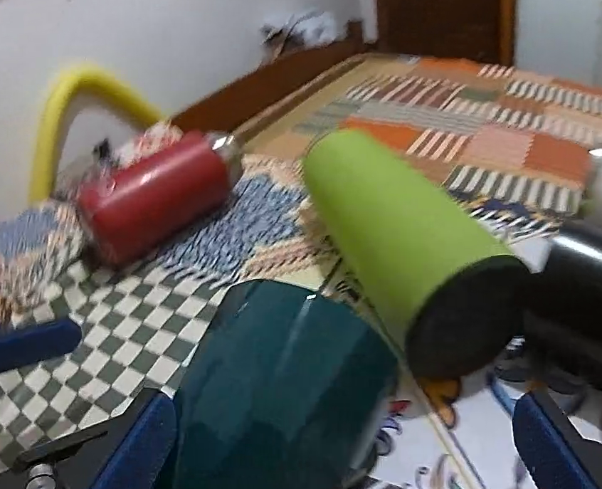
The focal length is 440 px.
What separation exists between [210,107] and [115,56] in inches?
26.50

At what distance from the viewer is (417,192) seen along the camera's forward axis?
19.9cm

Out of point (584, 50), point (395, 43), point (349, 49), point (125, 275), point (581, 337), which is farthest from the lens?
point (395, 43)

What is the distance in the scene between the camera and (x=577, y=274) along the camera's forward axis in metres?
0.15

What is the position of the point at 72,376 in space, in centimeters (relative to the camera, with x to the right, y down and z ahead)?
(-13.0, 7.0, 21.6)

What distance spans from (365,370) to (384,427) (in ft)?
0.18

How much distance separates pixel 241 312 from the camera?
135 millimetres

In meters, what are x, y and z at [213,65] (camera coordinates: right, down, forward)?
(-0.358, -0.712, 1.633)

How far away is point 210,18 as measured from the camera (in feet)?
5.08

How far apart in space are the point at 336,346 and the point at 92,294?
213 mm

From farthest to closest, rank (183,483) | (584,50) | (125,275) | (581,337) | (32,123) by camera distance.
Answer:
(584,50), (32,123), (125,275), (581,337), (183,483)

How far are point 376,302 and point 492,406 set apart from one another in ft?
0.23

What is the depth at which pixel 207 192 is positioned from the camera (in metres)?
0.31

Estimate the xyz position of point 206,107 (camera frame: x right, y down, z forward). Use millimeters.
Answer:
(-188, -268, 823)

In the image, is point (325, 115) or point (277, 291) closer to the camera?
point (277, 291)

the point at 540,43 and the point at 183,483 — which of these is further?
the point at 540,43

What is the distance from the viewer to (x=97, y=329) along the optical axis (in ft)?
0.80

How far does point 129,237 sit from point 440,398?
0.687ft

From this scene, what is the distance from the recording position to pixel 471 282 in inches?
5.90

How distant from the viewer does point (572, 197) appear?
0.59m

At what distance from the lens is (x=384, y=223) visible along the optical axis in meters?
0.19

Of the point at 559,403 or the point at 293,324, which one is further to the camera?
the point at 559,403

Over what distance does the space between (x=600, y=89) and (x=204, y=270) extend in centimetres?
122.7
